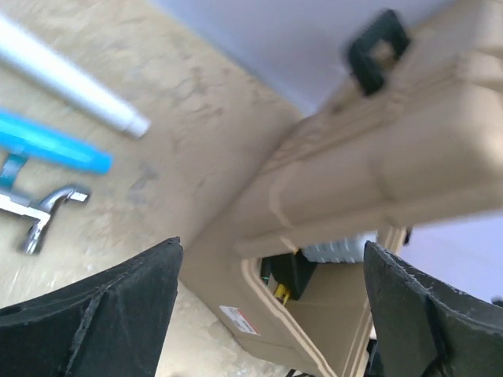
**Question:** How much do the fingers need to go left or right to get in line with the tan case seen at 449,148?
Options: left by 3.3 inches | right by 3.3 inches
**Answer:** right by 3.3 inches

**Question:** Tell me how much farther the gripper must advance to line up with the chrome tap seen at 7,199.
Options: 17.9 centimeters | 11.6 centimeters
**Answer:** 11.6 centimeters

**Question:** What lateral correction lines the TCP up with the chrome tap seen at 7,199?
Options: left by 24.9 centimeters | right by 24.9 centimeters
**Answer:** left by 24.9 centimeters

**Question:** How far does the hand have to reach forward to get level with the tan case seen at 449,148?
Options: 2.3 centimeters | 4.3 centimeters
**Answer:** 4.3 centimeters

